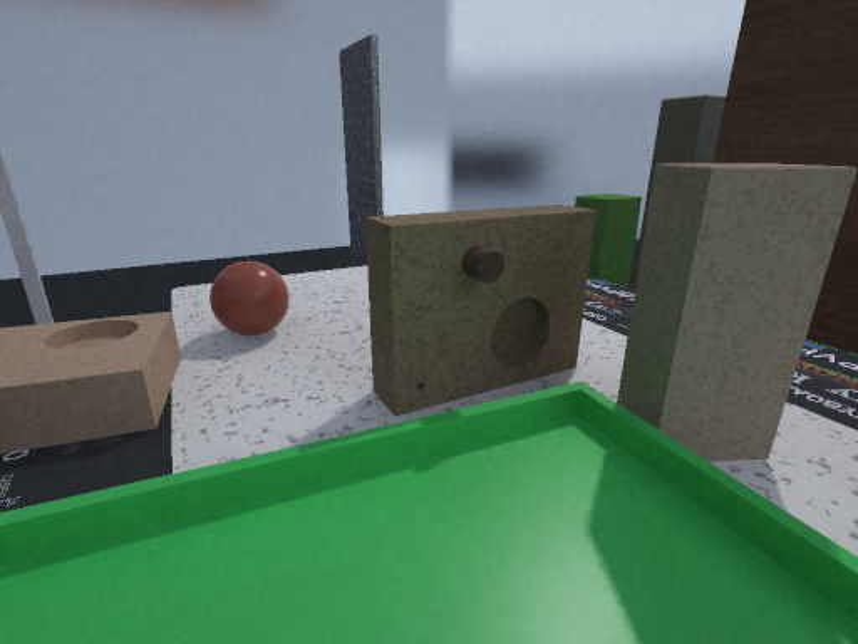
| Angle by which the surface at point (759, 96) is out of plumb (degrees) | 0° |
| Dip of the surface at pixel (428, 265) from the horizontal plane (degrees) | 90° |
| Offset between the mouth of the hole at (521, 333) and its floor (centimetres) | 1.2 centimetres |
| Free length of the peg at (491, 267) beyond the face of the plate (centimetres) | 1.5 centimetres |
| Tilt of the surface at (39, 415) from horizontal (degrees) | 90° |
